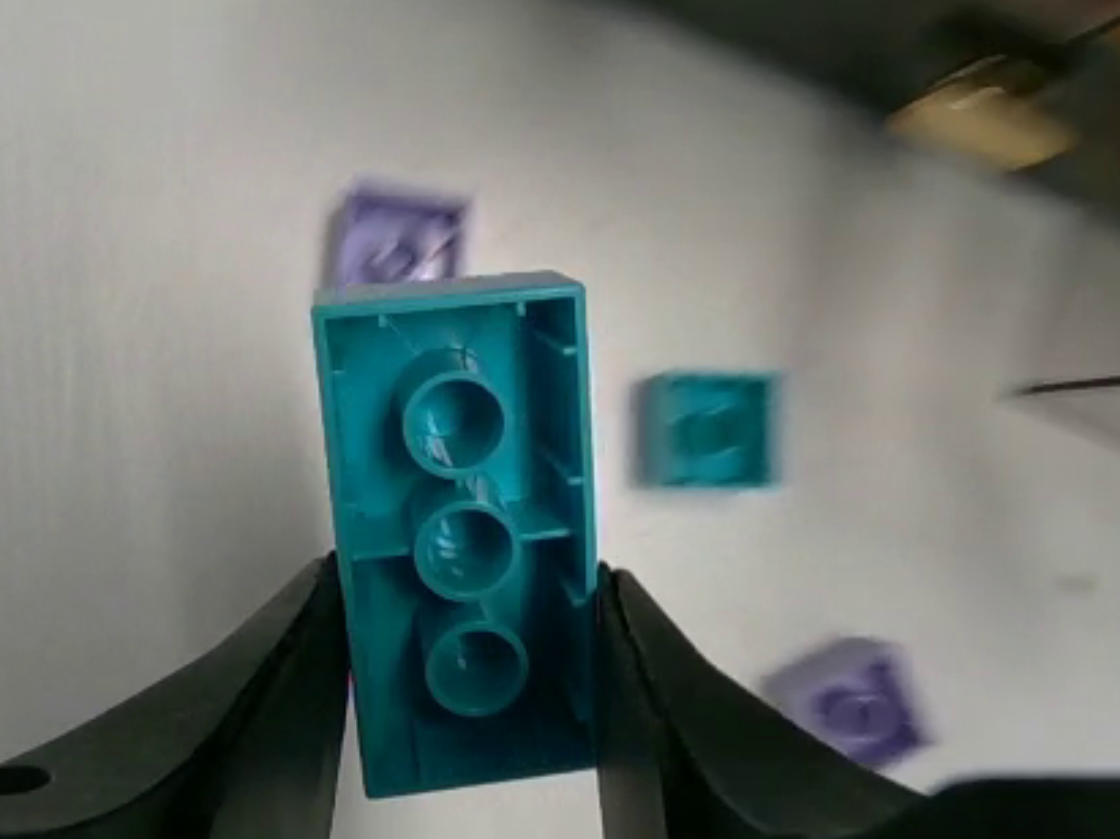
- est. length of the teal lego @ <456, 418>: 2.5 inches
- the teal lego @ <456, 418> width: 1.2 inches
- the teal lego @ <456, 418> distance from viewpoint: 5.2 inches
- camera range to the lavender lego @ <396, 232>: 10.6 inches
